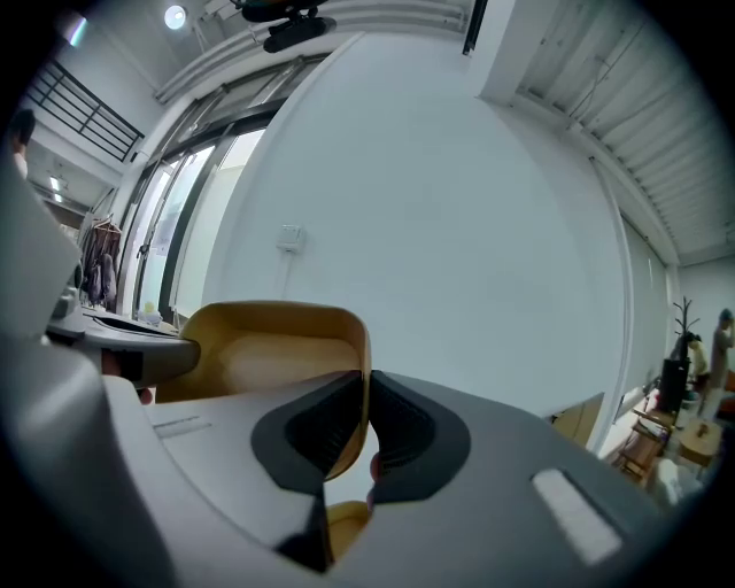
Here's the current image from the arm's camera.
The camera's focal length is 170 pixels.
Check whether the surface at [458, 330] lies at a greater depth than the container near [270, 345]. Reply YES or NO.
YES

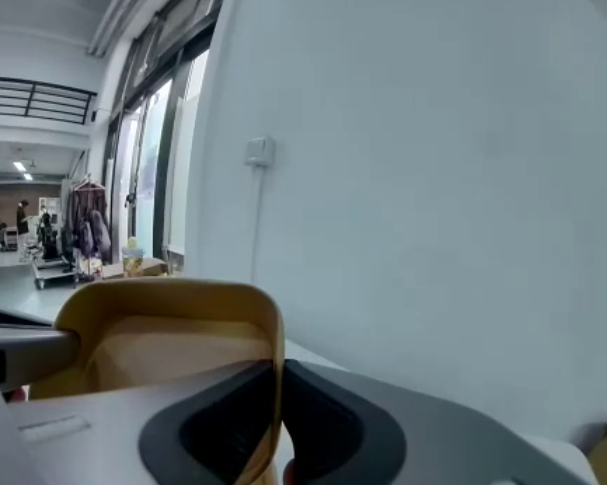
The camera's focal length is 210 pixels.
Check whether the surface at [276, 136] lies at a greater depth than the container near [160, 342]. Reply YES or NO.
YES

